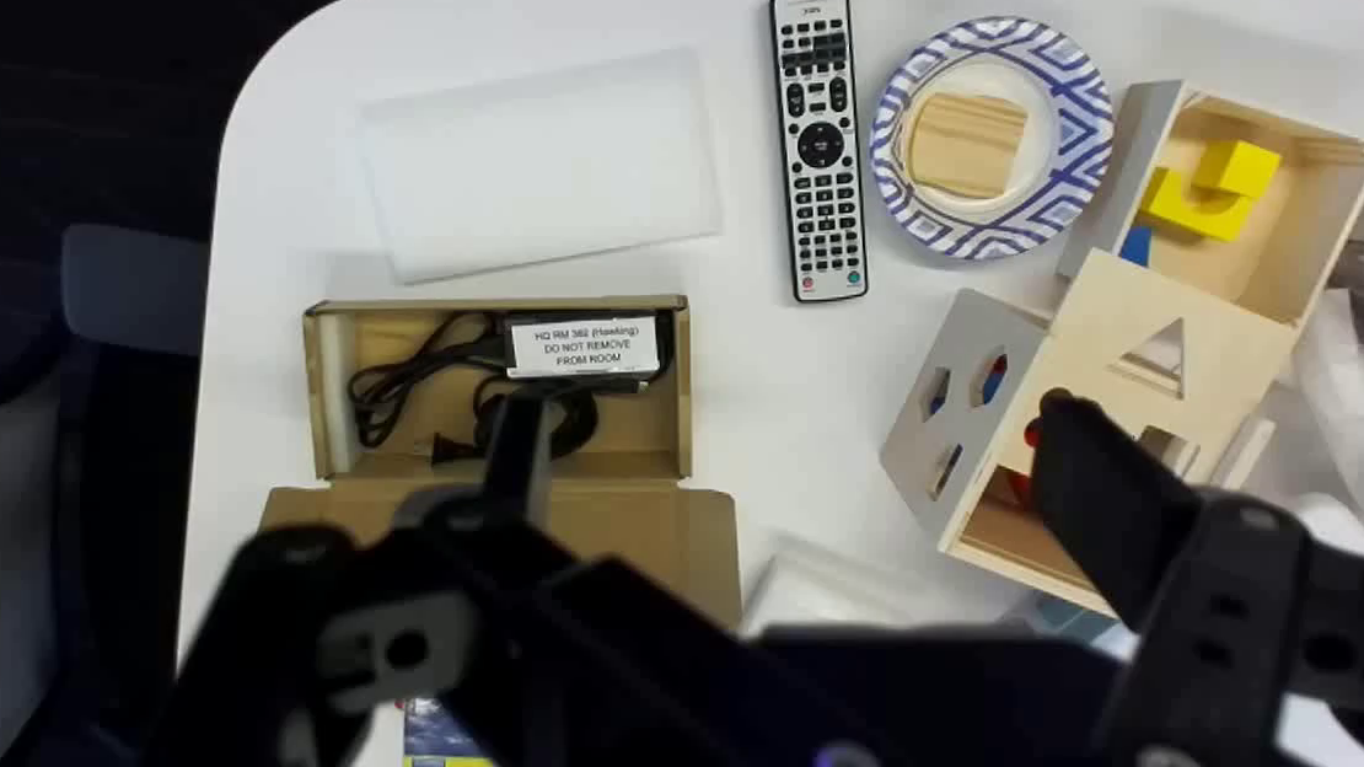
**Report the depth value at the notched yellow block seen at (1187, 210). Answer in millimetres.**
The notched yellow block seen at (1187, 210) sits about 580 mm away.

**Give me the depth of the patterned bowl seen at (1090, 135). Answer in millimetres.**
I'd estimate 571 mm.

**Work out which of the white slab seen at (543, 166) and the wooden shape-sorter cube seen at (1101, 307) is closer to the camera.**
The wooden shape-sorter cube, it seems.

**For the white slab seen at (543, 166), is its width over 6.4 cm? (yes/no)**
yes

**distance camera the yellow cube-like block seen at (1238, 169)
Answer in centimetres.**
About 57.0 cm.

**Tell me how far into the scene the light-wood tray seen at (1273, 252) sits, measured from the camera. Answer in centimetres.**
That's 60.4 cm.

